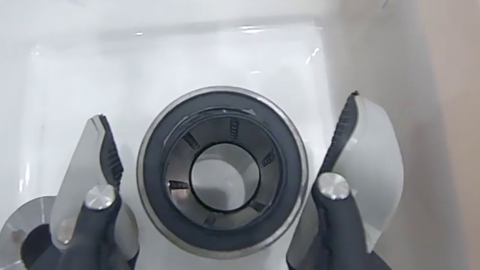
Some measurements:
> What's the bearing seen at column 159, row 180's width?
0.050 m
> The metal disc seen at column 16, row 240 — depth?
0.107 m
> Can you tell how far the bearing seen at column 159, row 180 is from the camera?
0.093 m
